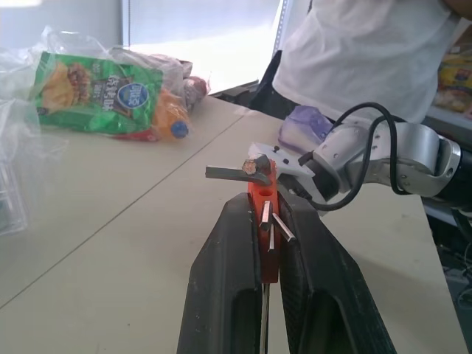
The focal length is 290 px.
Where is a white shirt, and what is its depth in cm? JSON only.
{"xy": [369, 51], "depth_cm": 66.5}
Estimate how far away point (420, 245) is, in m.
0.405
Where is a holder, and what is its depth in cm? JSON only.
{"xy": [267, 193], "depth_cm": 9.1}
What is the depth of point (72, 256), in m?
0.279
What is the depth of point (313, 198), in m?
0.294
